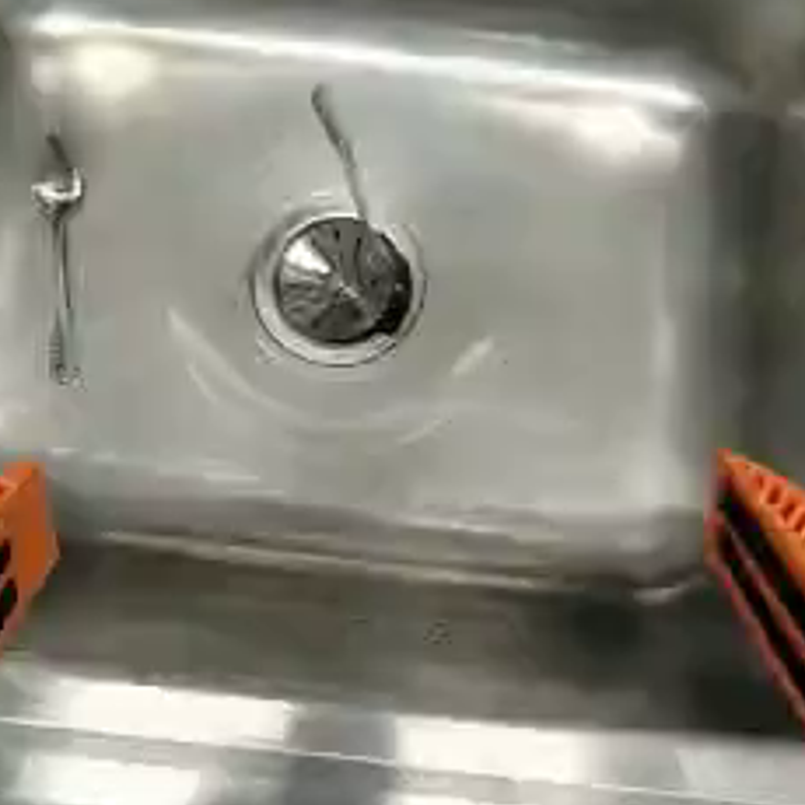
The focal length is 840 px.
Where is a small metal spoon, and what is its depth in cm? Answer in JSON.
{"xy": [54, 190], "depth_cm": 53.9}
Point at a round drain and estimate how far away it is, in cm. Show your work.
Position in the image: (334, 278)
Opposite edges: (261, 253), (408, 326)
Size in the image = √((408 - 261)² + (326 - 253)²) = 164 px
Real size ≈ 10.8 cm
Distance = focal length × real size / size in the image = 840 × 10.8 / 164 = 55.3 cm
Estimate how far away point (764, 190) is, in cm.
51.4
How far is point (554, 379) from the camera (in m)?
0.53
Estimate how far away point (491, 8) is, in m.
0.54
